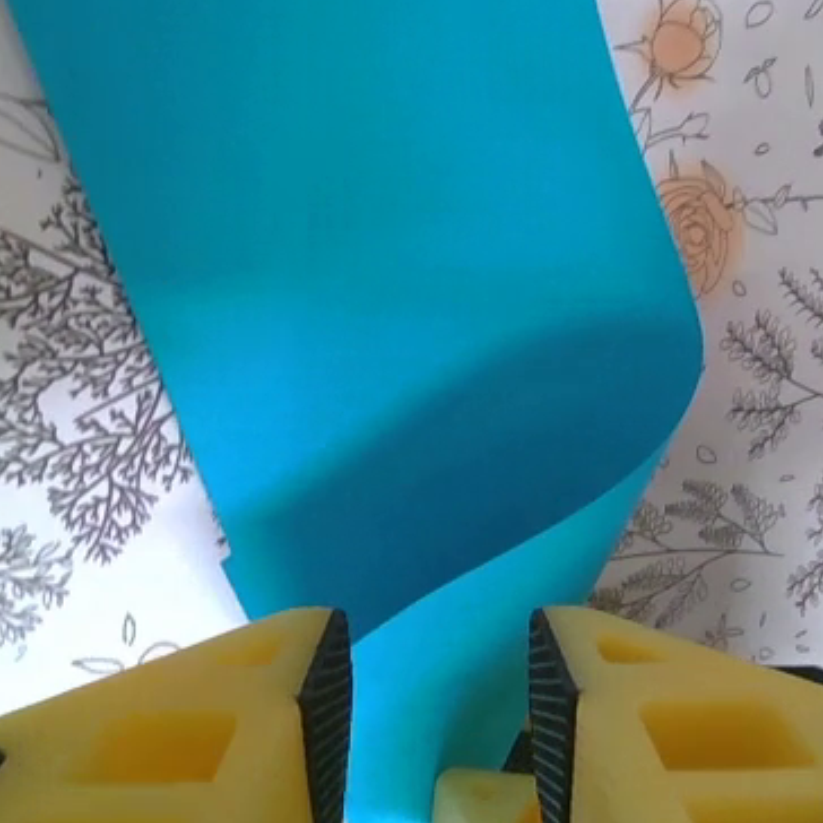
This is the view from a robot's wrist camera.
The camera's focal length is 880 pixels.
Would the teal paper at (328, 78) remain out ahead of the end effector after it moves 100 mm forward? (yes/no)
No
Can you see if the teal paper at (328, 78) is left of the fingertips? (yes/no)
Yes
